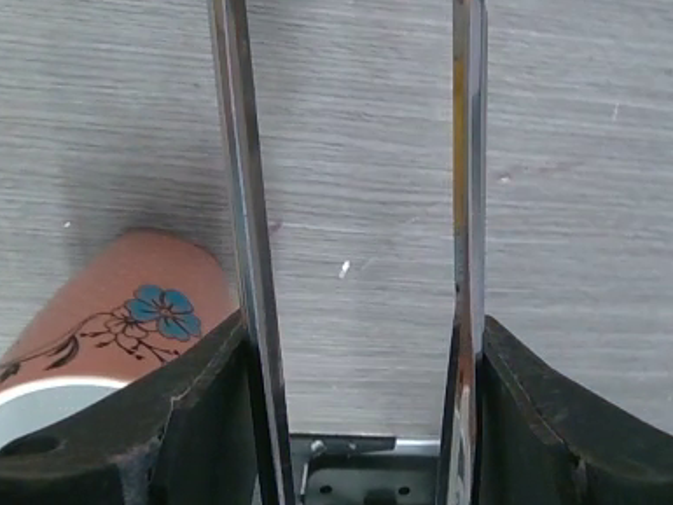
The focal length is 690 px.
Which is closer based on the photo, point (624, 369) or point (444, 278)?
point (444, 278)

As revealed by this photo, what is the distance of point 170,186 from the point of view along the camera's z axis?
26.6cm

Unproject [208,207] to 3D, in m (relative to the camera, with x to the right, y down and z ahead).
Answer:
(-0.050, -0.018, 0.271)

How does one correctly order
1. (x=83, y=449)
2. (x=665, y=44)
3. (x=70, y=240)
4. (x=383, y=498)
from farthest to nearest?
(x=383, y=498) > (x=70, y=240) > (x=665, y=44) > (x=83, y=449)

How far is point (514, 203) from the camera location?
278 millimetres

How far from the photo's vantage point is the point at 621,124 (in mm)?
262

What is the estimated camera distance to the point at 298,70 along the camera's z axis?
0.245 metres

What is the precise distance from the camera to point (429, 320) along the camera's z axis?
30.6 centimetres

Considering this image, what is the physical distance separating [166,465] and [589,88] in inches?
8.93

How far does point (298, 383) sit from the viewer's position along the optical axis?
32.0 centimetres

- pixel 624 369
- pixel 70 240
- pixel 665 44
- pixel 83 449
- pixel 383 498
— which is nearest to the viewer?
pixel 83 449

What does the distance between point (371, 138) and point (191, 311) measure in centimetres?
9.4

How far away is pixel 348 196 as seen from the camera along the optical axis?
27.2 centimetres

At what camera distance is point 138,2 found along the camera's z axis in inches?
9.09

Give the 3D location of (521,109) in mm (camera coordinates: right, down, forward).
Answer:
(71, -55, 257)

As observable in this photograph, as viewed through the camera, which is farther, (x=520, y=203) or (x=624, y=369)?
(x=624, y=369)

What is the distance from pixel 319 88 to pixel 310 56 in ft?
0.039

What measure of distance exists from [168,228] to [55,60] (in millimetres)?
73

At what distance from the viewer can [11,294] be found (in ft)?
0.940

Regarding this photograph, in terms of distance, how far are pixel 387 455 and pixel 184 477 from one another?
277 millimetres

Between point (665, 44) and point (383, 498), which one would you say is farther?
point (383, 498)

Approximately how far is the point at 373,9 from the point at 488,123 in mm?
62

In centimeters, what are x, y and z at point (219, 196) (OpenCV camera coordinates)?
(-4.5, -2.2, 26.9)
